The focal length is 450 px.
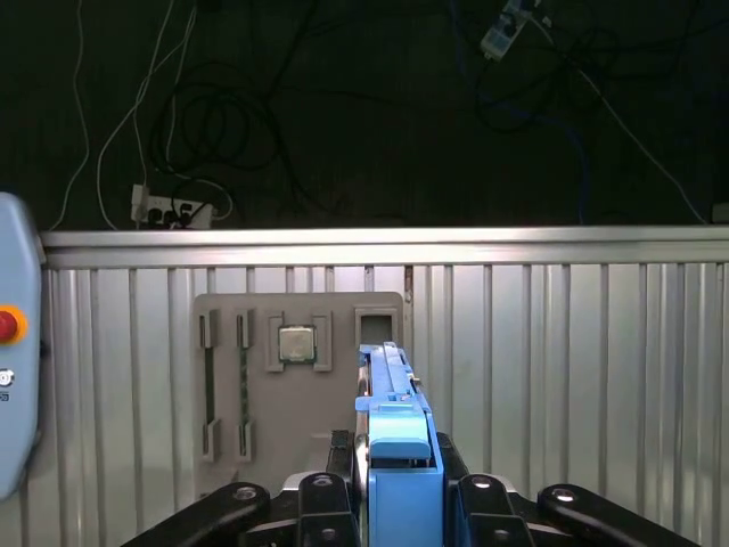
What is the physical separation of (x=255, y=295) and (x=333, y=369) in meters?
0.106

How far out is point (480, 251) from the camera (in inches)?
17.90

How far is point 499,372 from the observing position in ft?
1.504

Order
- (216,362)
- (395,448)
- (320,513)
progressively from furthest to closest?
(216,362), (395,448), (320,513)

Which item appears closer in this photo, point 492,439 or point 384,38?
point 492,439

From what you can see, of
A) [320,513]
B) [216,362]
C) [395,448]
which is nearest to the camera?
[320,513]

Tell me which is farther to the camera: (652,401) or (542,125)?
(542,125)

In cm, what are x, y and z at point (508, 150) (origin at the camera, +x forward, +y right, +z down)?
(128.0, 41.1, -36.6)

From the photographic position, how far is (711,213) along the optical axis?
1290 mm

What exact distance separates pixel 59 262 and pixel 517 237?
1.521 feet

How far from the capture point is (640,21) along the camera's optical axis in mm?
1262

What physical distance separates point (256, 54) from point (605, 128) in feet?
3.334

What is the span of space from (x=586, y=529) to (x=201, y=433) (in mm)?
400

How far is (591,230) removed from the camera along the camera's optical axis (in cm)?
45.2

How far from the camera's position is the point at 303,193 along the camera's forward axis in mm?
1282

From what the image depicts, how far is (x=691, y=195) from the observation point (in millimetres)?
1290

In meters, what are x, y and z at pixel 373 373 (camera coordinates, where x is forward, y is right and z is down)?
(0.199, 0.004, 0.041)

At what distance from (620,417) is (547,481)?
10.0 cm

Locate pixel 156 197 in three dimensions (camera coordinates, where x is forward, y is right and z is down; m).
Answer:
(1.269, -0.589, -0.232)

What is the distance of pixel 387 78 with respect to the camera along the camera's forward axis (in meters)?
1.266

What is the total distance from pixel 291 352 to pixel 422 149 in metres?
0.977

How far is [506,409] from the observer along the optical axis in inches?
18.10

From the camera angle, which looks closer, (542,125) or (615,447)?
(615,447)
